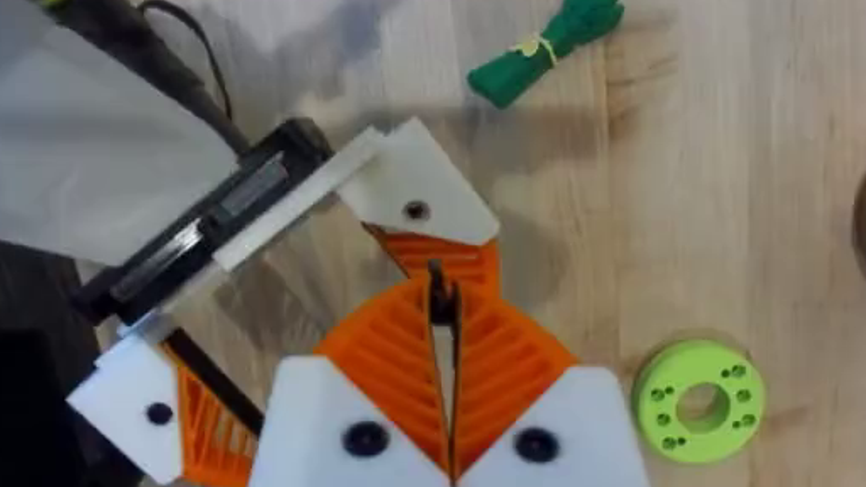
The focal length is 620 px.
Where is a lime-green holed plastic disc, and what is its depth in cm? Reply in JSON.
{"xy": [692, 362], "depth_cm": 41.9}
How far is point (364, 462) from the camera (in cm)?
12.8
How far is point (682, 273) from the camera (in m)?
0.423
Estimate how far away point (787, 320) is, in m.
0.434
